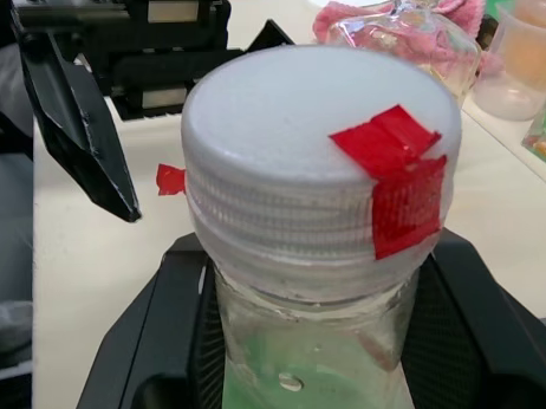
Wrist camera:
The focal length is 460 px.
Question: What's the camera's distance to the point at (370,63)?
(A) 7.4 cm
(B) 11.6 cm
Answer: (A) 7.4 cm

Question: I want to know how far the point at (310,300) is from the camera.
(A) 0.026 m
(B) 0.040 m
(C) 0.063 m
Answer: (C) 0.063 m

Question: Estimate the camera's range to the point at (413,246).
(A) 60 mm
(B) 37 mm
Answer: (A) 60 mm

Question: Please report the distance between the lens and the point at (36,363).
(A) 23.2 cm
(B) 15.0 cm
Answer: (A) 23.2 cm

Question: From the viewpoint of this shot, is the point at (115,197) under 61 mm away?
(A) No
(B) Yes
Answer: (A) No

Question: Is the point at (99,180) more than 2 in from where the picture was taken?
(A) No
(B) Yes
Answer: (B) Yes

